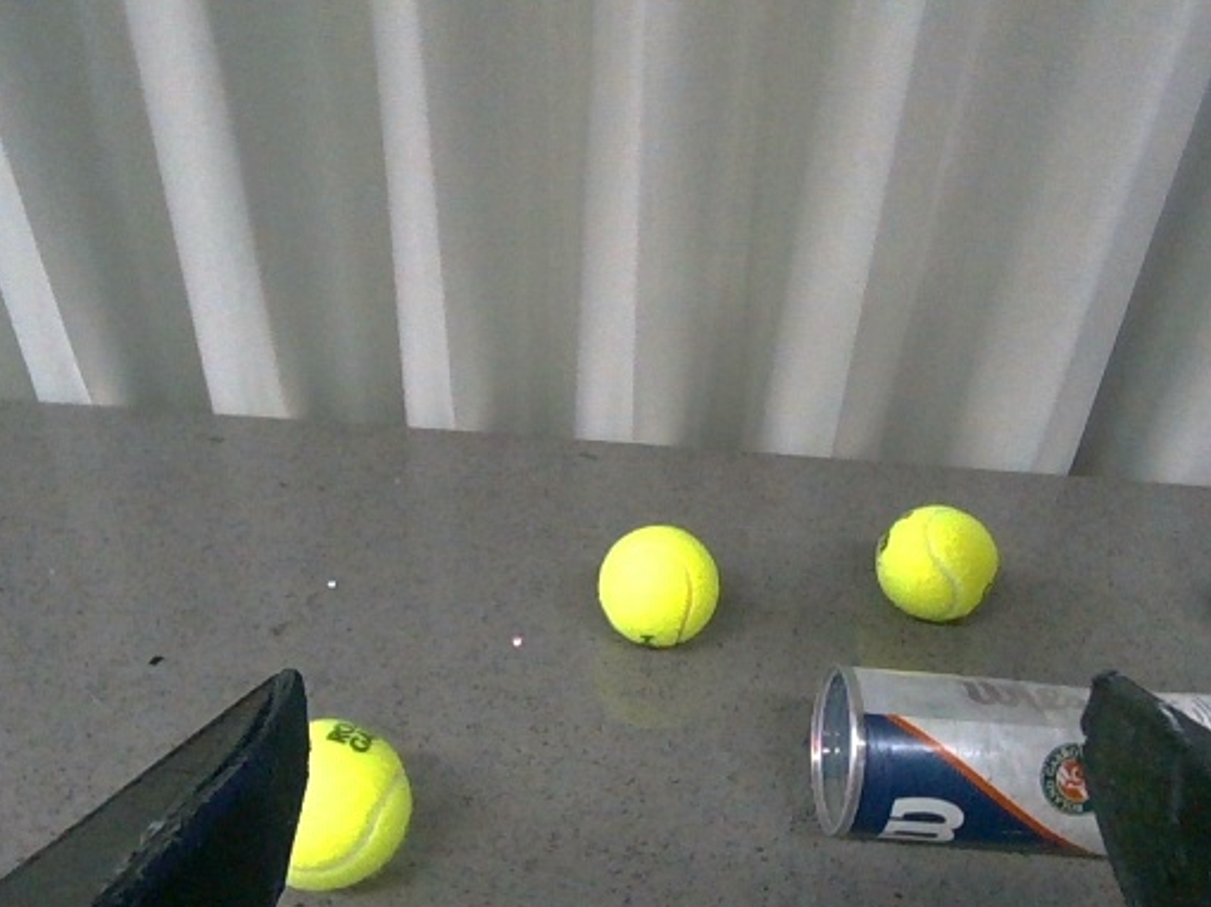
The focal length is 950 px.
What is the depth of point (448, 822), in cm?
42.3
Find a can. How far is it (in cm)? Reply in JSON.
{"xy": [931, 760], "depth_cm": 39.0}
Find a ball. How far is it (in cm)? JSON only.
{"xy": [657, 582], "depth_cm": 50.6}
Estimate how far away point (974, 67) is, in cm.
60.2
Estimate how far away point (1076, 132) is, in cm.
61.4
